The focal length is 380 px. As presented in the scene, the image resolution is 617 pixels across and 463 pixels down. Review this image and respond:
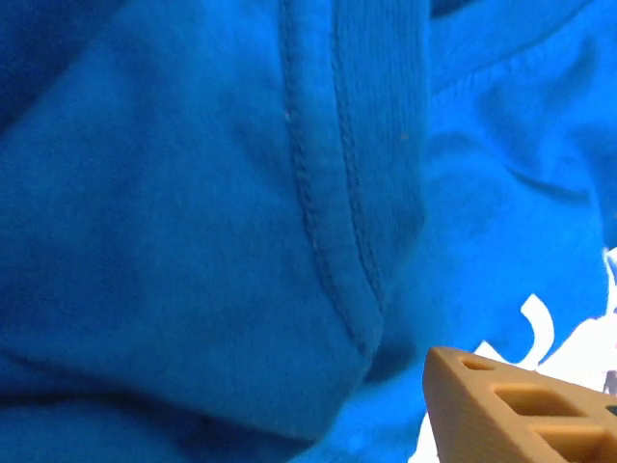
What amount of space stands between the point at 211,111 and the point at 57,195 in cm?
3.1

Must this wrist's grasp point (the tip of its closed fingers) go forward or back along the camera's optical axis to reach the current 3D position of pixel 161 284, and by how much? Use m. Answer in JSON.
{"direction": "back", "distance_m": 0.023}

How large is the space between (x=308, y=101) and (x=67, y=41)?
4.4cm

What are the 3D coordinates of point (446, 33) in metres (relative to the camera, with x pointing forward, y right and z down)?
(0.092, 0.035, -0.049)

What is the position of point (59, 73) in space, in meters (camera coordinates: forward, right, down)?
(0.065, -0.043, -0.027)

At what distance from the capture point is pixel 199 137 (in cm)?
7.2

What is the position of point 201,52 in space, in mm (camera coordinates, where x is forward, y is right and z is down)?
(70, -19, -33)

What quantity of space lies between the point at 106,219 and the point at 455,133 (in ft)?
0.290

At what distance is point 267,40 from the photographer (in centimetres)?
7.4

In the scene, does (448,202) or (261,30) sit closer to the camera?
(261,30)

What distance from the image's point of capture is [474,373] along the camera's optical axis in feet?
0.247

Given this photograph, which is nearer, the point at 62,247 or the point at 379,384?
the point at 62,247

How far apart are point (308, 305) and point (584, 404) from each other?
52 mm

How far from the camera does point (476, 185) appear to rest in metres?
0.103

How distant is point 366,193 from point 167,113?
0.144 feet

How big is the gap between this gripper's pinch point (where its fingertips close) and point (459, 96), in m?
0.081

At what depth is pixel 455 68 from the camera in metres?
0.097

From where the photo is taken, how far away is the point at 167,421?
0.075 metres

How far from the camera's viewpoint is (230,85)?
0.073 metres

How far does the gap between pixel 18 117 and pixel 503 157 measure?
0.384 ft

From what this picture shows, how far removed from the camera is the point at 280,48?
0.245ft

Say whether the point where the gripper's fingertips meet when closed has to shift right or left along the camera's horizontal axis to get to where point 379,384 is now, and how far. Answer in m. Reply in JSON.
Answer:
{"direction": "right", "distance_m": 0.020}

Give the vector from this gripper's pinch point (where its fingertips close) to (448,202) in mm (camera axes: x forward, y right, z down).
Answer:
(7, 38, -41)

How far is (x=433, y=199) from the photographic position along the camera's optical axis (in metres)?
0.099

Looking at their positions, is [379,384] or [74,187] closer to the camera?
[74,187]
